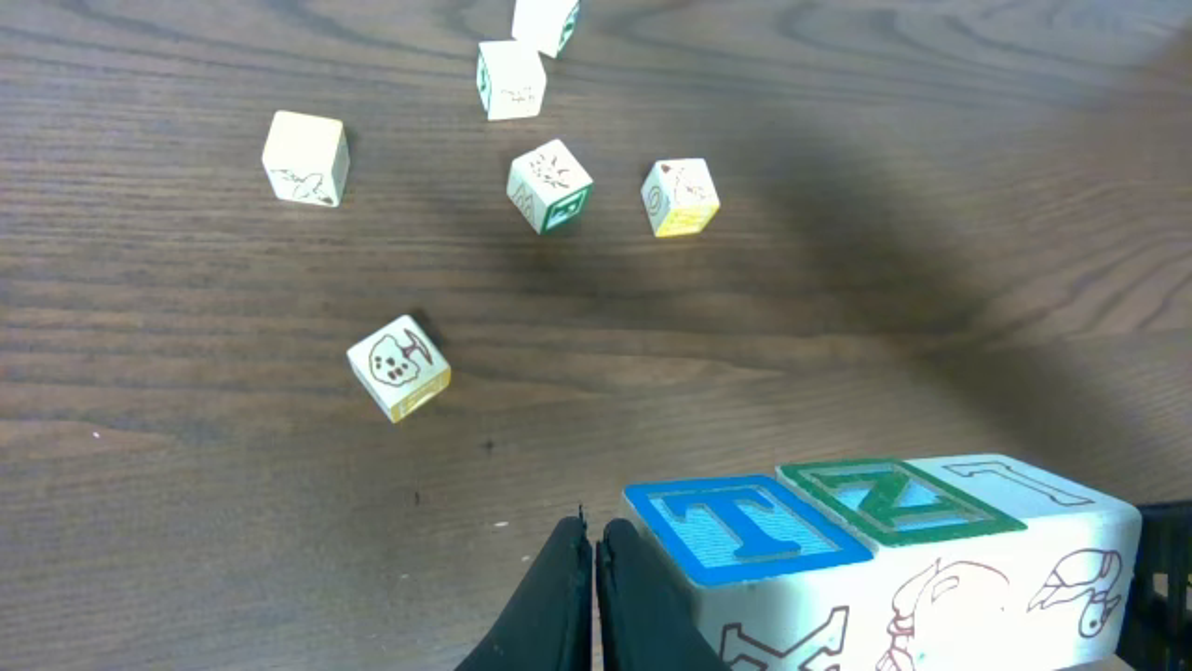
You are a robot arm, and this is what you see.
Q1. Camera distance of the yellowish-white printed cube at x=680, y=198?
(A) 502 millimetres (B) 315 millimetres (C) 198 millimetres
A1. (B)

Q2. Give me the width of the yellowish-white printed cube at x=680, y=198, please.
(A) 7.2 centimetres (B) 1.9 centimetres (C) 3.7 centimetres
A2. (C)

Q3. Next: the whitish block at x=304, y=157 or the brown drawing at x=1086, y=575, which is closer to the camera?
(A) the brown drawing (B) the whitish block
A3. (A)

